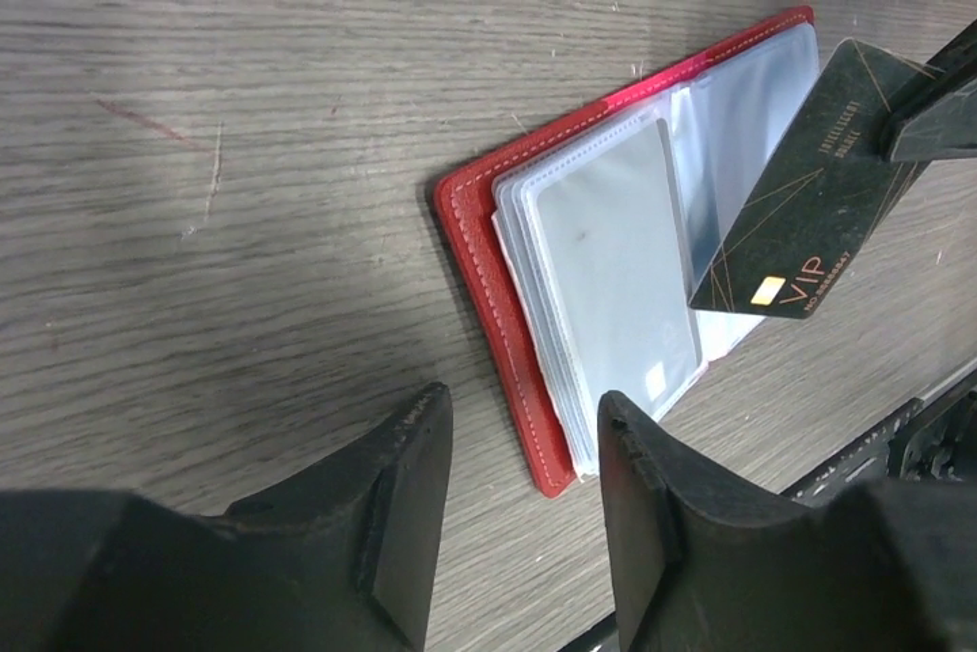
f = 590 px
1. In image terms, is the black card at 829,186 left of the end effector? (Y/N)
N
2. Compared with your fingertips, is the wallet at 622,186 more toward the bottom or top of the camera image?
top
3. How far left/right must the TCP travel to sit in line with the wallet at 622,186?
right: 1.0 inches
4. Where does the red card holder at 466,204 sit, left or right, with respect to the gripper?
left
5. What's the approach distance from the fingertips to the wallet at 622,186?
approximately 1.8 inches
